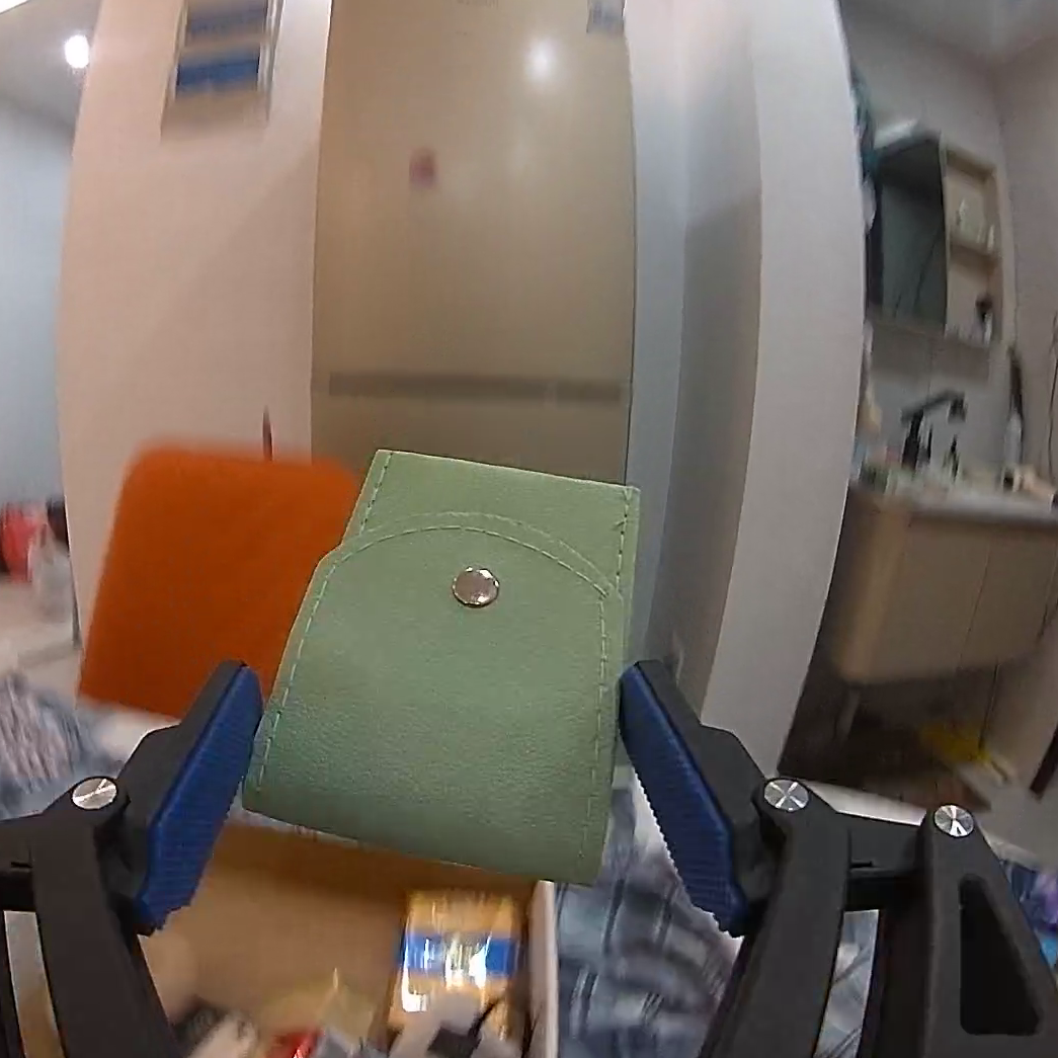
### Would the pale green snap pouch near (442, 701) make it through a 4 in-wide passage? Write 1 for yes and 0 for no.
1

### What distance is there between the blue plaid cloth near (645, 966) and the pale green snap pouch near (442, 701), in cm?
A straight line from the blue plaid cloth near (645, 966) to the pale green snap pouch near (442, 701) would be 24.1 cm long.

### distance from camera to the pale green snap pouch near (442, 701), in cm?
From where the picture was taken, the pale green snap pouch near (442, 701) is about 11.5 cm away.

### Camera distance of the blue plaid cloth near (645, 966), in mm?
The depth of the blue plaid cloth near (645, 966) is 229 mm.

